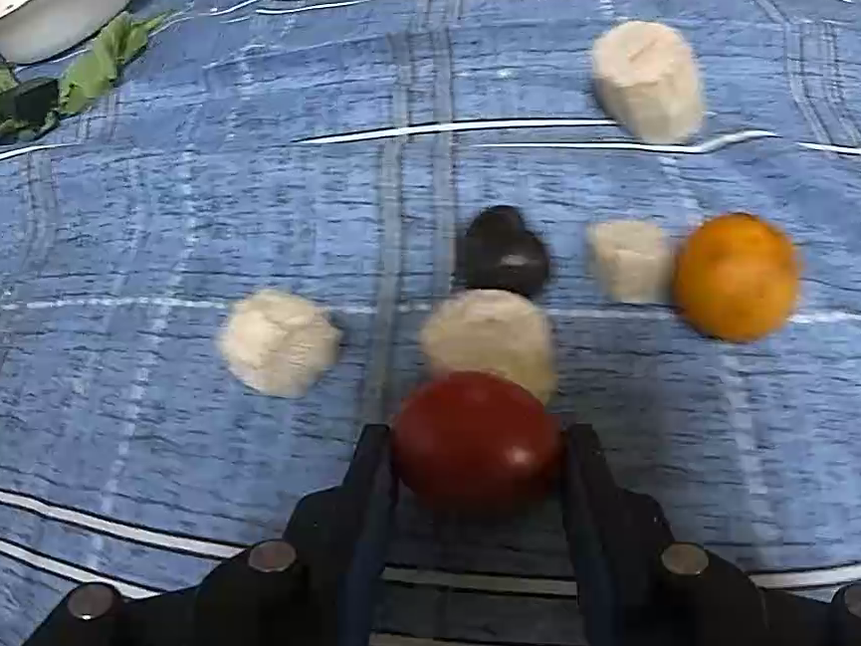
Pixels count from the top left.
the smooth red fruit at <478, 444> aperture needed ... 3.0 cm
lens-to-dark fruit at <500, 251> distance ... 15.0 cm
